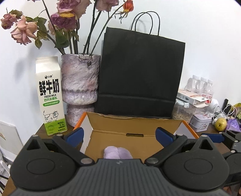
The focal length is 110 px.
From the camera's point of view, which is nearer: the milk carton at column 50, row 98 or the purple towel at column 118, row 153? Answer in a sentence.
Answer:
For the milk carton at column 50, row 98 versus the purple towel at column 118, row 153, closer to the camera is the purple towel.
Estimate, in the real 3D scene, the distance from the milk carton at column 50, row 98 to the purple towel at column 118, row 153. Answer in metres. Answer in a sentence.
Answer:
As the crow flies, the milk carton at column 50, row 98 to the purple towel at column 118, row 153 is 0.224 m.
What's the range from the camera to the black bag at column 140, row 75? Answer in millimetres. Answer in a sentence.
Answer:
The z-distance from the camera to the black bag at column 140, row 75 is 312 mm.
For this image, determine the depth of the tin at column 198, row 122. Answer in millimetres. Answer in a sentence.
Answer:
From the lens, the tin at column 198, row 122 is about 374 mm away.
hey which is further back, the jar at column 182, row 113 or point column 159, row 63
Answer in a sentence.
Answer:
From the camera's viewpoint, the farther of the jar at column 182, row 113 and point column 159, row 63 is the jar at column 182, row 113.
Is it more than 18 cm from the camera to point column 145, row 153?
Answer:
Yes
